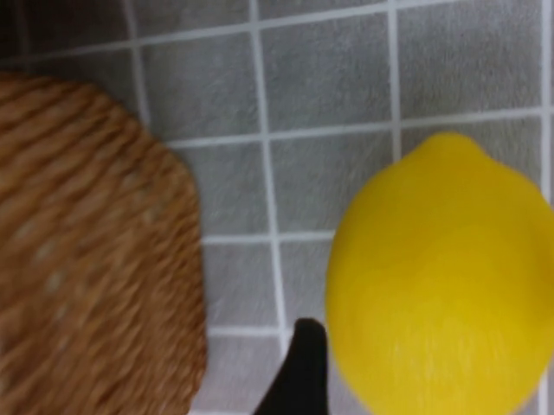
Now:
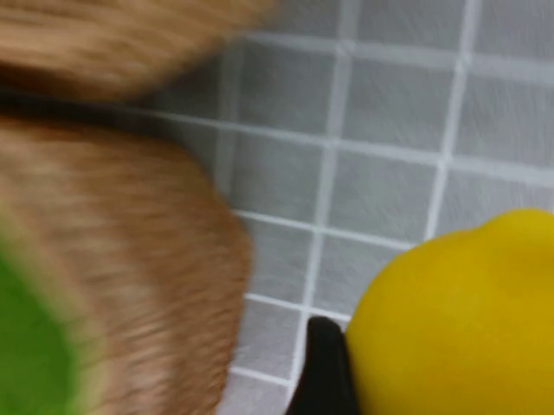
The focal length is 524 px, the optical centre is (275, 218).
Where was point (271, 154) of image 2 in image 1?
[186, 61]
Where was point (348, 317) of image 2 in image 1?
[324, 235]
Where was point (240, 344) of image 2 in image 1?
[212, 300]
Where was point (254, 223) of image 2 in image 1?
[191, 152]
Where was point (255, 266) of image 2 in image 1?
[204, 203]
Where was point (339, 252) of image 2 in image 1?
[295, 160]
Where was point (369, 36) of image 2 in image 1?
out of view
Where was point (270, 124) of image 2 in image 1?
[176, 25]
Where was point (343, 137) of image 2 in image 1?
[264, 16]
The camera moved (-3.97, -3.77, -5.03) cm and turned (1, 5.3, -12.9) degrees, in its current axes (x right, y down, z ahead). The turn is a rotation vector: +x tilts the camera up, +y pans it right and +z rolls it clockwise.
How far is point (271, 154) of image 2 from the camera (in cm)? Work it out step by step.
Match in image 1: (186, 61)
Lens distortion: small
With the camera's turn undone = (186, 61) rotated by (-1, -5.3, 12.9) degrees = (173, 47)
Disparity in y = 47 − 154 = -107 px
Pixels from centre = 47 − 218 = -171 px
Depth = (focal length × move down − pixels from centre × move ahead) ÷ disparity = (524 × (-3.77) − (-171) × (-5.03)) ÷ (-107) = (-1975.48 − 860.13) ÷ (-107) = -2835.61 ÷ (-107) = 26.5 cm
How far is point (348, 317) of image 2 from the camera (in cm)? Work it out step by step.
Match in image 1: (324, 235)
Lens distortion: small
With the camera's turn undone = (324, 235) rotated by (-1, -5.3, 12.9) degrees = (270, 249)
Disparity in x = 270 − 348 = -78 px
Pixels from centre = 270 − 275 = -5 px
Depth = (focal length × move right − pixels from centre × move ahead) ÷ disparity = (524 × (-3.97) − (-5) × (-5.03)) ÷ (-78) = (-2080.28 − 25.15) ÷ (-78) = -2105.43 ÷ (-78) = 27.0 cm
